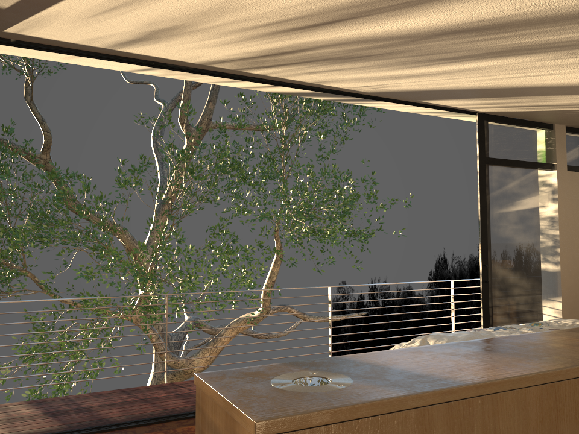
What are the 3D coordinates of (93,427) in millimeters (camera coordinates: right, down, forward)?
(-1281, 1377, 3600)

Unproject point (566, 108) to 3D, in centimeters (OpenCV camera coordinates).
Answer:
(236, -92, 439)

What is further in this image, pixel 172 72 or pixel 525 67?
pixel 172 72

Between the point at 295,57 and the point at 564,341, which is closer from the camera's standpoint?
the point at 564,341

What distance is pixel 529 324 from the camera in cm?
397

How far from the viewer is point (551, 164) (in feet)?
18.0

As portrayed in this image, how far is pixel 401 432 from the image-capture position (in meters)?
0.81

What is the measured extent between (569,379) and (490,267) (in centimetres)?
432

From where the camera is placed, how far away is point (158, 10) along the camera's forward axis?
8.13 ft

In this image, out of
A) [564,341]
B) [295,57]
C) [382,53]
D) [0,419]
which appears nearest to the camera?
[564,341]

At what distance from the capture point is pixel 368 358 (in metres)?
1.08

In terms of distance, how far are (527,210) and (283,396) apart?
510 centimetres

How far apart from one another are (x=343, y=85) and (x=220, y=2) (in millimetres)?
2023

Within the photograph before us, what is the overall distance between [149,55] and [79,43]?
42 centimetres

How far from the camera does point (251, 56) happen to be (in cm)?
333

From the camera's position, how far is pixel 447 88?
12.7ft

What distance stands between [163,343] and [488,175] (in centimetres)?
800

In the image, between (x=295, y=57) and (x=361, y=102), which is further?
(x=361, y=102)

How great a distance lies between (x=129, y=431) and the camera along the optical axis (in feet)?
11.6

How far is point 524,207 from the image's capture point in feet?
17.3

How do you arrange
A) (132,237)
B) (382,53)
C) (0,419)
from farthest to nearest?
(132,237), (0,419), (382,53)

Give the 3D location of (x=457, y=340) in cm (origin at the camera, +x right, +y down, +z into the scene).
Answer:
(107, 79, 335)

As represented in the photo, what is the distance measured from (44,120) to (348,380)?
10949mm
